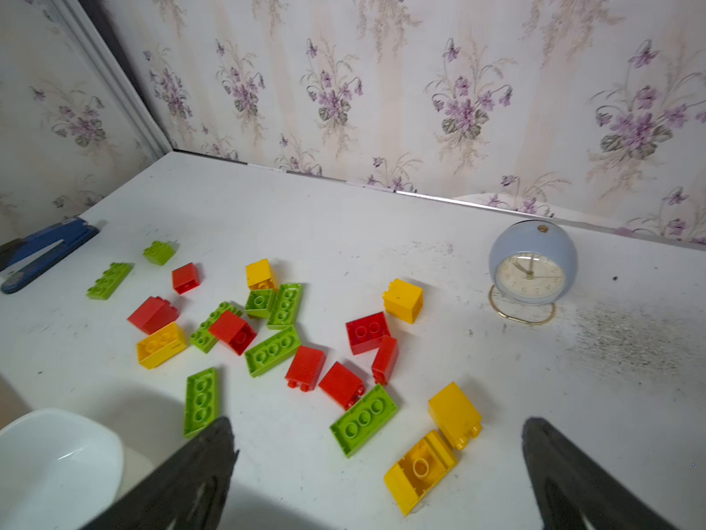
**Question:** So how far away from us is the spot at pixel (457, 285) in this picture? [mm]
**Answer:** Around 388 millimeters.

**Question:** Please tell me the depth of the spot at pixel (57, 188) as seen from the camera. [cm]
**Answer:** Its depth is about 68.9 centimeters.

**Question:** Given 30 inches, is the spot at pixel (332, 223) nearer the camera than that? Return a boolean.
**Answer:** true

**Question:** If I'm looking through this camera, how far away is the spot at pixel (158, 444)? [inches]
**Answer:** I'd say 13.2 inches.

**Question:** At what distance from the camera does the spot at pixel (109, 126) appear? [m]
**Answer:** Maybe 0.737 meters.

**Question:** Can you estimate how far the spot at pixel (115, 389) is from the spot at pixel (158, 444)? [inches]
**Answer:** I get 4.2 inches.

